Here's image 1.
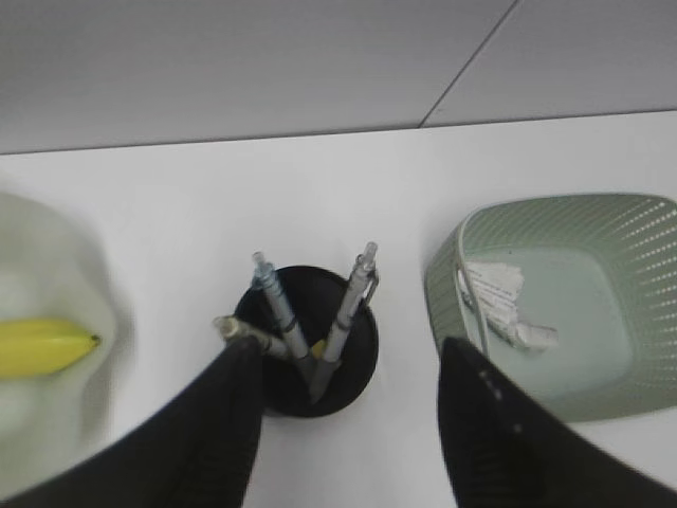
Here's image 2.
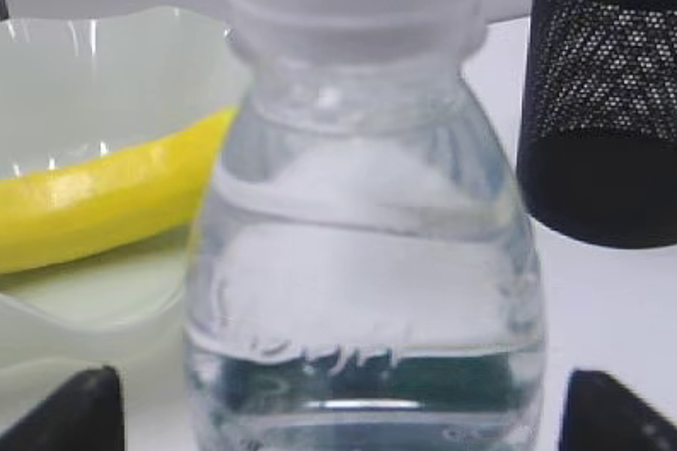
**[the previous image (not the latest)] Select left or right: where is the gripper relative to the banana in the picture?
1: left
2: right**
2

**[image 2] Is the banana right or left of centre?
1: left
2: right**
1

